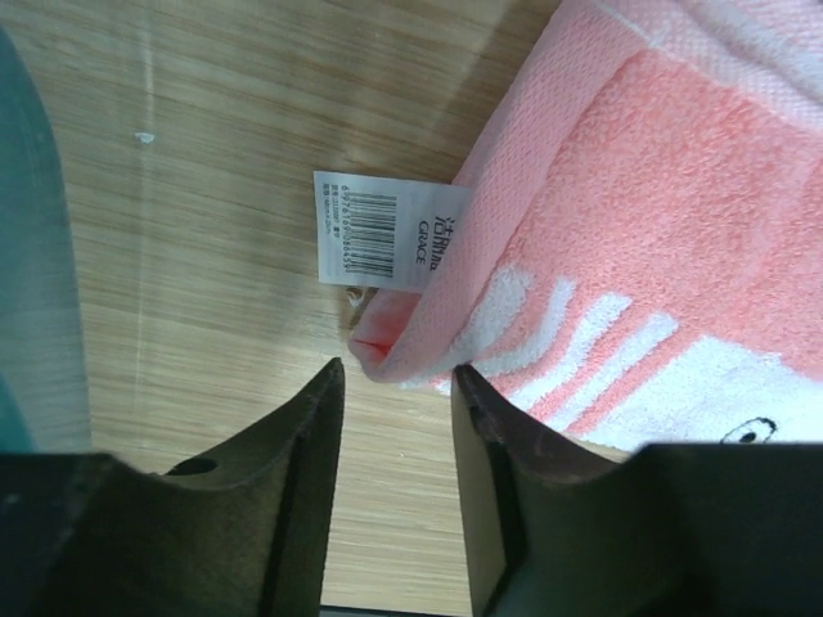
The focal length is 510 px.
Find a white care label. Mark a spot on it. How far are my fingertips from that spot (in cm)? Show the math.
Where the fingertips would meet: pixel (401, 373), depth ≈ 14.9 cm
White care label: pixel (387, 230), depth ≈ 12.6 cm
Ahead = object depth − fingertip depth = 12.6 − 14.9 = -2.3 cm
Right of the fingertips ≈ -0.3 cm
Down from the fingertips ≈ -3.8 cm
Distance = √(ahead² + right² + down²) = √((-2.3)² + (-0.3)² + (-3.8)²) = 4.5 cm
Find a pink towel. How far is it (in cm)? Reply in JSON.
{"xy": [626, 279], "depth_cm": 12.8}
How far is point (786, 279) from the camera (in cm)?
12.9
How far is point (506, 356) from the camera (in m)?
0.15
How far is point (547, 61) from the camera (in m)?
0.10
